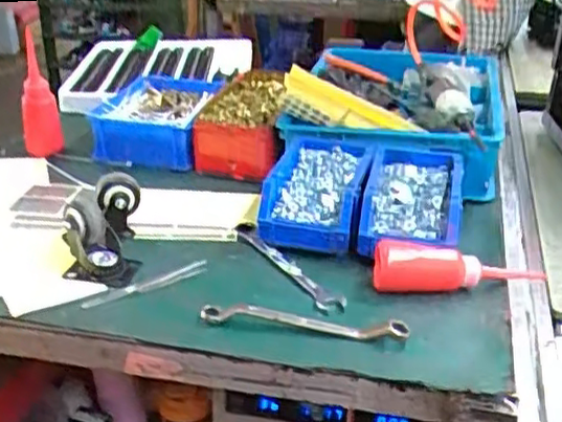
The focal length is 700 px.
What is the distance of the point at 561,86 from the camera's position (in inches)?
41.31

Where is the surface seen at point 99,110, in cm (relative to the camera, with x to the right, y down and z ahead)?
(-24.2, -13.4, 94.8)

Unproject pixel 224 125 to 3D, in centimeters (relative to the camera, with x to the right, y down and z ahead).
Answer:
(-7.2, -11.0, 90.2)

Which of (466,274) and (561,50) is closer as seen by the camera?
(466,274)

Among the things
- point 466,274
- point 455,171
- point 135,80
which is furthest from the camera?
point 135,80

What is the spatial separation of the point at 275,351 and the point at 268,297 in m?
0.09

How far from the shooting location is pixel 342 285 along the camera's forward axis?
0.68 metres

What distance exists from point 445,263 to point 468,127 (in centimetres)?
21.8

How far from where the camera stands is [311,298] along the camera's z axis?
0.66m

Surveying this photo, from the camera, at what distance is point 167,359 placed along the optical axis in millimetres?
606

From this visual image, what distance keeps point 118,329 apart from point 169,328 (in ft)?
0.16

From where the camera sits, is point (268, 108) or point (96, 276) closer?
point (96, 276)

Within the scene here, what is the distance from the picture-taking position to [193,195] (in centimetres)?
88.3

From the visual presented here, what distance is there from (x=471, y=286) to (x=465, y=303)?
2.4cm

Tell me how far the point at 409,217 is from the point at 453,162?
0.292 ft

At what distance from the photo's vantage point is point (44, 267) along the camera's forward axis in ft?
2.55

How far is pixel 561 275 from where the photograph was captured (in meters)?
0.74

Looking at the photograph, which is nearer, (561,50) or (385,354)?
(385,354)

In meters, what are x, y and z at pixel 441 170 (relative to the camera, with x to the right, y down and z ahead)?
(0.178, -0.045, 0.777)

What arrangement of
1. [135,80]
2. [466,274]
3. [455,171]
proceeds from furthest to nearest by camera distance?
[135,80], [455,171], [466,274]

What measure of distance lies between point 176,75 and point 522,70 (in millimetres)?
620

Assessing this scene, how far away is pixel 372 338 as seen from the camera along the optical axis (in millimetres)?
601

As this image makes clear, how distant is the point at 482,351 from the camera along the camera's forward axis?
23.17 inches
